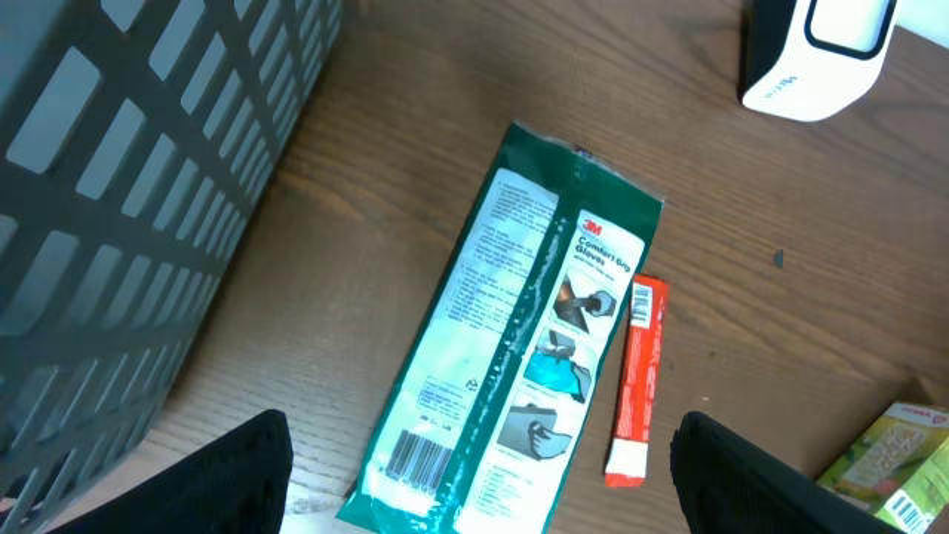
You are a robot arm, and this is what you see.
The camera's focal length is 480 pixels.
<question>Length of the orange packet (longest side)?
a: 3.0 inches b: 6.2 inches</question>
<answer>b</answer>
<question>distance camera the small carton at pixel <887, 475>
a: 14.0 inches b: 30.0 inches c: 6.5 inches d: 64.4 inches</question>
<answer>a</answer>
